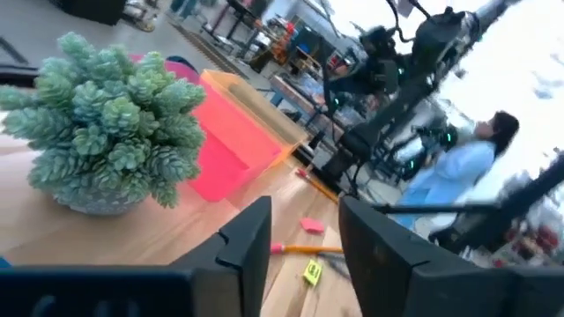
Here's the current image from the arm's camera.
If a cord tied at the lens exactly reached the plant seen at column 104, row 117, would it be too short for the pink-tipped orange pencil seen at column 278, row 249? yes
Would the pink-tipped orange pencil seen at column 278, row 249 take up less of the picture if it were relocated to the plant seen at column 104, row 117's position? no
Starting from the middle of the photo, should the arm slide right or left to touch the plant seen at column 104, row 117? left
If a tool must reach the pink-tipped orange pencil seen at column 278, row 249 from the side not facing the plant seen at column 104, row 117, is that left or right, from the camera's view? right
